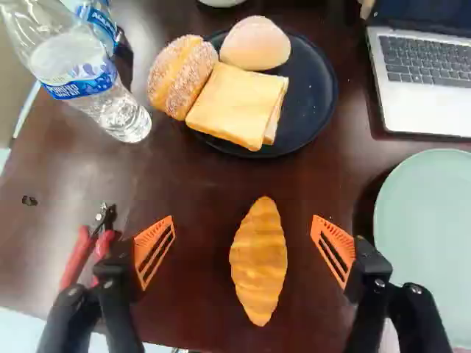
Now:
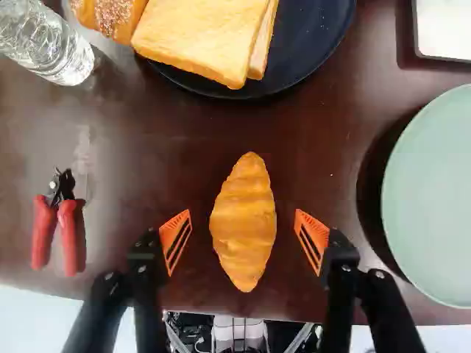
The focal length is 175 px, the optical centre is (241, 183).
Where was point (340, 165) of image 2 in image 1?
[337, 210]
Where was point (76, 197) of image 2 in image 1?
[115, 229]
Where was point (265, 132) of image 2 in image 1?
[275, 182]
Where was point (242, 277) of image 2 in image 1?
[257, 308]
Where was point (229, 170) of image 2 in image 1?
[247, 210]
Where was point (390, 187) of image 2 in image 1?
[380, 228]
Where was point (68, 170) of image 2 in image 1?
[114, 205]
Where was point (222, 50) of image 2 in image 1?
[247, 127]
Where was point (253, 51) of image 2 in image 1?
[267, 127]
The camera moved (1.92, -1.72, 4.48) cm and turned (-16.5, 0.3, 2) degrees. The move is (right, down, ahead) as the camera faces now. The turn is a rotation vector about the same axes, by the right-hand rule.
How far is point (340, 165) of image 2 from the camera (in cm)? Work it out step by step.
Same point in image 1: (337, 210)
Lens distortion: small
Corrected for the turn = (337, 210) rotated by (16.5, -0.3, -2) degrees = (336, 156)
Shift in y = 156 - 165 = -9 px, too small to triangulate
Estimated depth ≈ 19.5 cm
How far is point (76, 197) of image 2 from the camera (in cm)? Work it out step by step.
Same point in image 1: (115, 229)
Lens distortion: small
Corrected for the turn = (115, 229) rotated by (16.5, -0.3, -2) degrees = (119, 182)
Shift in x = 119 - 76 = 43 px
Pixels from centre = 119 - 241 = -122 px
Depth = (focal length · move right - pixels from centre · move ahead) / shift = (175 · 1.92 - (-122) · 4.48) / 43 = (336 - (-546.56)) / 43 = 882.56 / 43 = 20.5 cm
